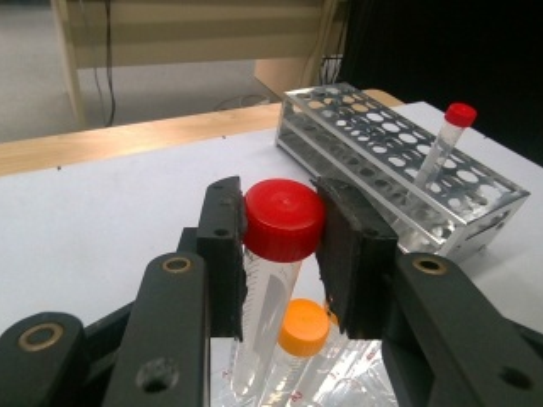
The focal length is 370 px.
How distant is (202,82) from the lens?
2348 mm

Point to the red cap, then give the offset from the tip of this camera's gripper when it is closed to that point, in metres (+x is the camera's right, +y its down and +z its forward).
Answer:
[284, 219], offset (0.003, 0.002, -0.020)

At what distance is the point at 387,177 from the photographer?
0.358 m

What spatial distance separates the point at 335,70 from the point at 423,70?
591 millimetres

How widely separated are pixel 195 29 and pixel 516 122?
1.212 m

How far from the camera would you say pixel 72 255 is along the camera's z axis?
294 millimetres

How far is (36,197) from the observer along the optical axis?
0.337m

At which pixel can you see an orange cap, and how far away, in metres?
(302, 326), 0.145 metres

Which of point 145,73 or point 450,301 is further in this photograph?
point 145,73

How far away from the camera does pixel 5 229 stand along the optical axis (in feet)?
0.990

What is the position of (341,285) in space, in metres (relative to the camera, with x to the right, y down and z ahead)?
(0.016, 0.019, 0.086)

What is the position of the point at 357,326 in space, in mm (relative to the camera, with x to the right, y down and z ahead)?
(19, 28, 85)

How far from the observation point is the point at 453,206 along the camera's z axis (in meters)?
0.312

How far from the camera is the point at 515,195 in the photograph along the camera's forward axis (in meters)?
0.340

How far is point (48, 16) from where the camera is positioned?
289.9cm

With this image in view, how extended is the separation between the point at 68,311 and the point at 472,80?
1331 mm

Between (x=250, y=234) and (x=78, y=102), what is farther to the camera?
(x=78, y=102)

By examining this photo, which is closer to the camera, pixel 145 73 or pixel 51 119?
pixel 51 119

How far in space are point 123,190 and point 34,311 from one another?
149 mm
